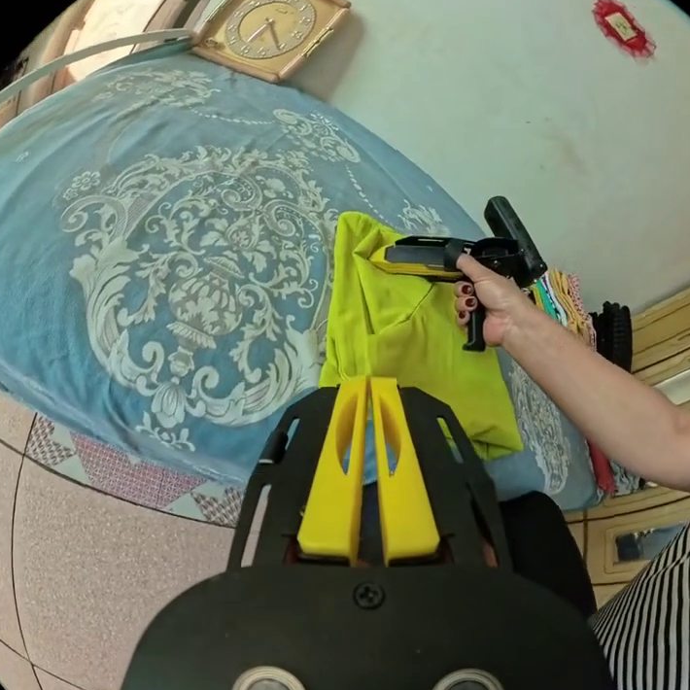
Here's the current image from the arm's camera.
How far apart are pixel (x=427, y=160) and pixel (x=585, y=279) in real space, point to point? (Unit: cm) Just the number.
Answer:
136.1
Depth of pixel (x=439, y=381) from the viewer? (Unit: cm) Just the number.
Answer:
46.1
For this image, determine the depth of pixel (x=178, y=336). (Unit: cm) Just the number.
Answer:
27.9
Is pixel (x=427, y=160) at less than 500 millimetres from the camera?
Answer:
no
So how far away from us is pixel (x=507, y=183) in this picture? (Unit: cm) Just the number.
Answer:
113.8
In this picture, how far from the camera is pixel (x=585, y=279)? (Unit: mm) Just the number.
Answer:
1435
